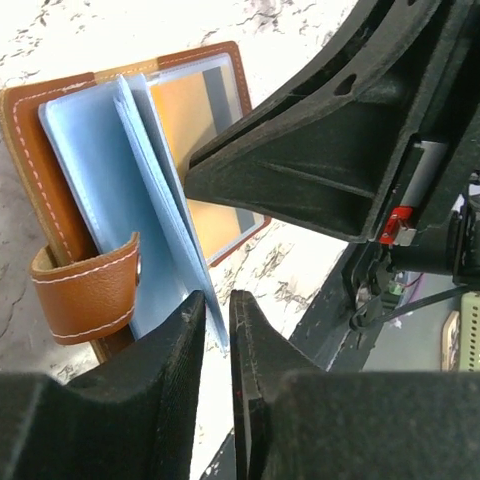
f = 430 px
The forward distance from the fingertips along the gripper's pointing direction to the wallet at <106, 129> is 29 millimeters.
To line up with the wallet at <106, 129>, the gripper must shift left.
